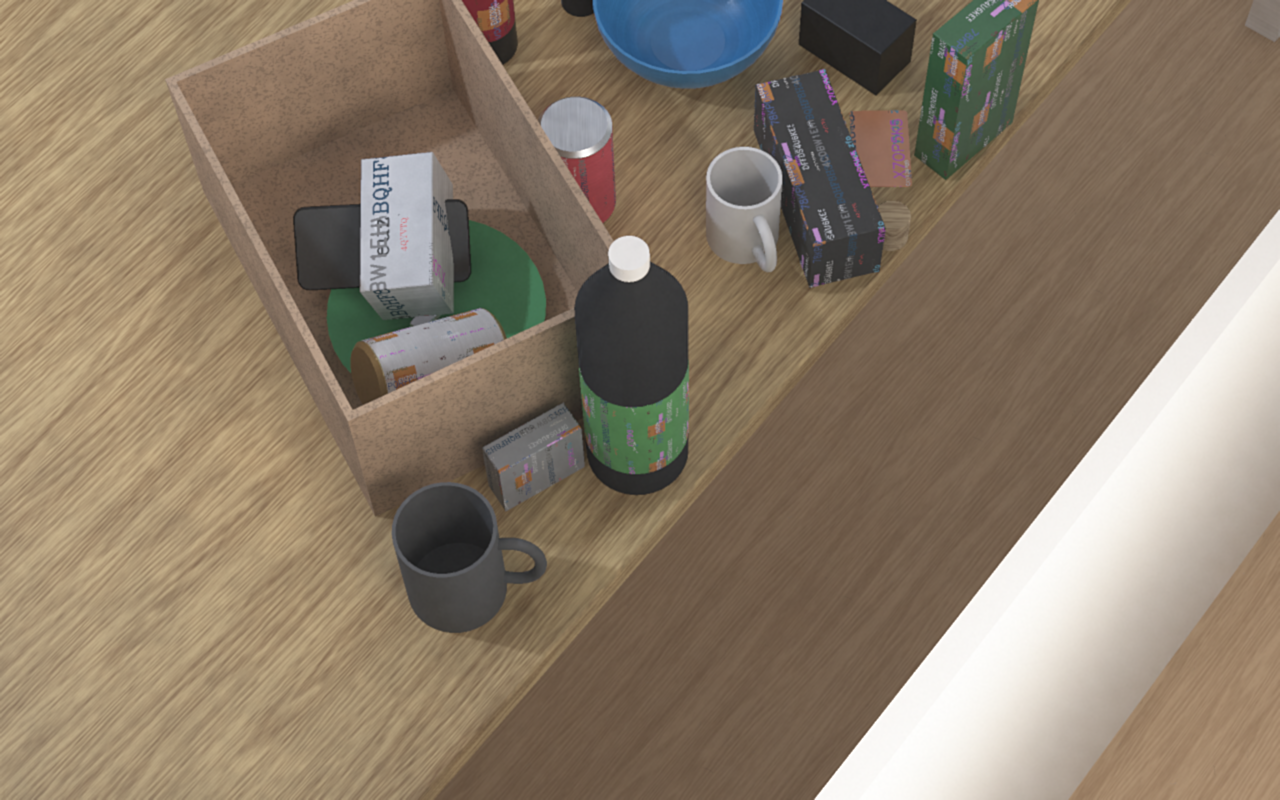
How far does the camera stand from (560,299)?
1.954m

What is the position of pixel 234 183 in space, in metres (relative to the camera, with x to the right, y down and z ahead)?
(-0.375, -0.200, 2.021)

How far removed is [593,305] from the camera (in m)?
1.651

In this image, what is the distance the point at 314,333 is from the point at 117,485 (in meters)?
0.217

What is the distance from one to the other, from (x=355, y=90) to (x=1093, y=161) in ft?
4.799

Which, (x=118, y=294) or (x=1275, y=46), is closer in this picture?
(x=118, y=294)

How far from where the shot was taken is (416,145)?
6.688ft

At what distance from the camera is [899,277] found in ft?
10.015

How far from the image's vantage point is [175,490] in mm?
1872

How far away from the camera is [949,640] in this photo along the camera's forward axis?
4.262 ft

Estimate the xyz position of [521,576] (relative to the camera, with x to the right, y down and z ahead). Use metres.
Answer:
(-0.097, 0.145, 1.791)

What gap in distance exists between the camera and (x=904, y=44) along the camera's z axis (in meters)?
2.036

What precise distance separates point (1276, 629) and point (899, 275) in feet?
2.299

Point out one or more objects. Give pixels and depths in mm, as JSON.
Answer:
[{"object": "box", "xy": [973, 81], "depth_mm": 1898}]

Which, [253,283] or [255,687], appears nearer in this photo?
[255,687]

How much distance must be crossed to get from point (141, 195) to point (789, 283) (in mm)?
604

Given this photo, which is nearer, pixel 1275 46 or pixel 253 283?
pixel 253 283

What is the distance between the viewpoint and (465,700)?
5.818 feet
